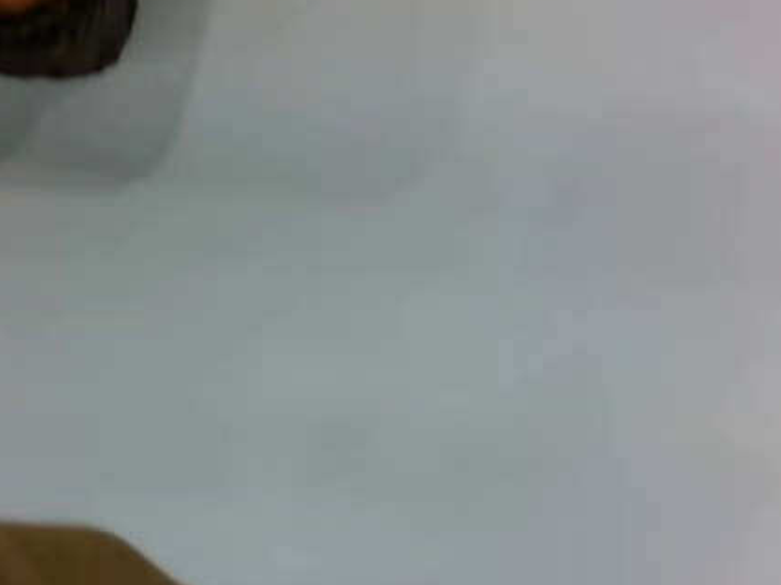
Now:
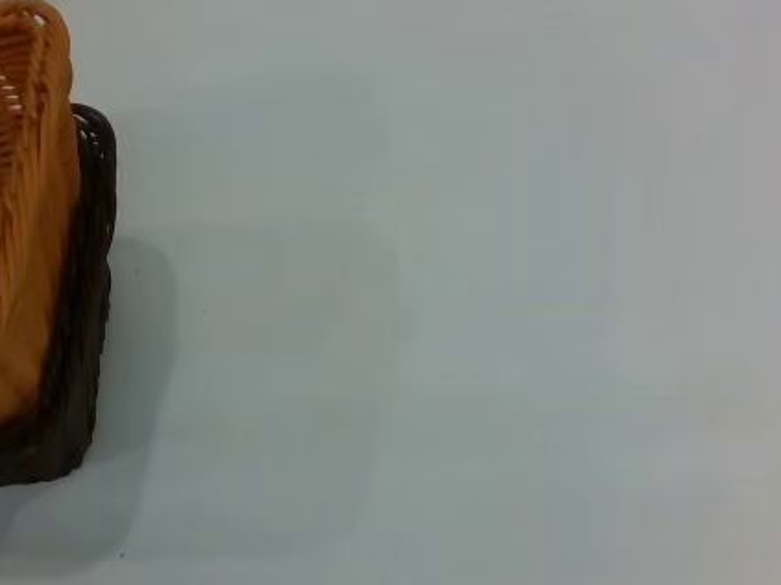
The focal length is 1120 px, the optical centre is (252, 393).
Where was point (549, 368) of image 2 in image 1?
out of view
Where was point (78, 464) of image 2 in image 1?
[114, 58]
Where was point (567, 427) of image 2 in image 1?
[693, 73]
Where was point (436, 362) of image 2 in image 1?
out of view
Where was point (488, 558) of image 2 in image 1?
[571, 221]
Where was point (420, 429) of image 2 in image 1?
[517, 58]
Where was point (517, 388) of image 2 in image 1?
[643, 17]
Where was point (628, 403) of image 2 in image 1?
[772, 50]
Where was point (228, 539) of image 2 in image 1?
[279, 171]
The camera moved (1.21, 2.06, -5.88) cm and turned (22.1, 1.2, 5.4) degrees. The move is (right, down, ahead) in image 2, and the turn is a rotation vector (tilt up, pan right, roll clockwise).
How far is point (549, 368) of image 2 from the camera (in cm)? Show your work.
Match in image 1: out of view, so can't triangulate
Depth by eye ≈ 54.1 cm
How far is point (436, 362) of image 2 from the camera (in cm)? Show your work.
Match in image 1: out of view, so can't triangulate
Depth by eye ≈ 55.2 cm
